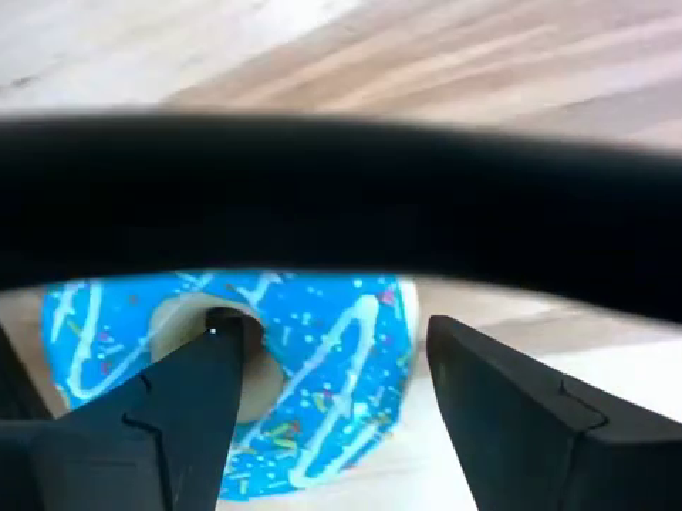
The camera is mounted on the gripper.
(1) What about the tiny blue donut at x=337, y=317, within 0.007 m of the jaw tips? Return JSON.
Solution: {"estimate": false}
